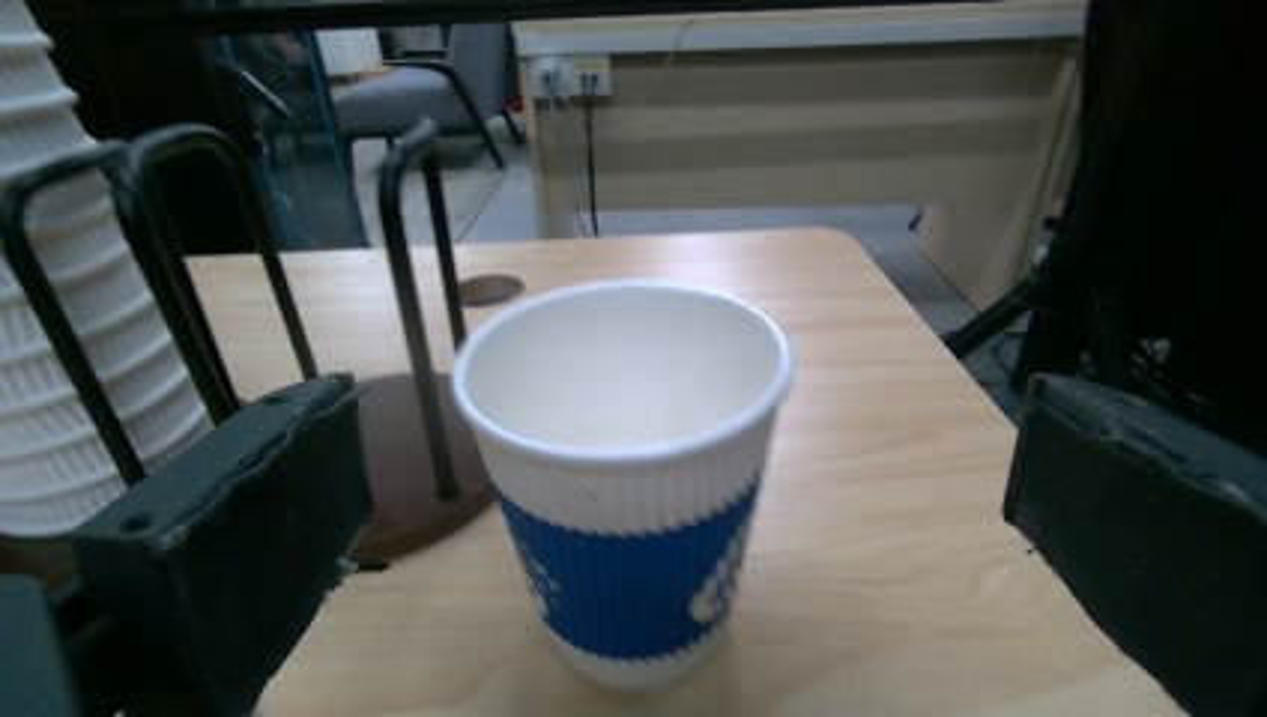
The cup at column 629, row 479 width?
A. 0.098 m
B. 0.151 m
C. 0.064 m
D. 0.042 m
C. 0.064 m
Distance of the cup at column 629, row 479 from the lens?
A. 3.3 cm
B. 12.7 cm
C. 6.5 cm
B. 12.7 cm
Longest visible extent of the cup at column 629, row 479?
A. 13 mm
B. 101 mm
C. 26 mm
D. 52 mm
B. 101 mm
